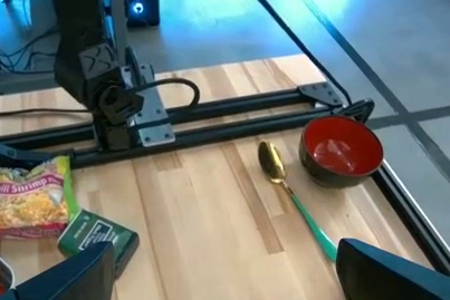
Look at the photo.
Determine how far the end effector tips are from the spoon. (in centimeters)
44.9 cm.
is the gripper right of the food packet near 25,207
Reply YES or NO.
YES.
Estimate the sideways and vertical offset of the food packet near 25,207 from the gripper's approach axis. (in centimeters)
Left: 22.2 cm, down: 10.9 cm.
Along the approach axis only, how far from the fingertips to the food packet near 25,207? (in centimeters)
30.8 cm.
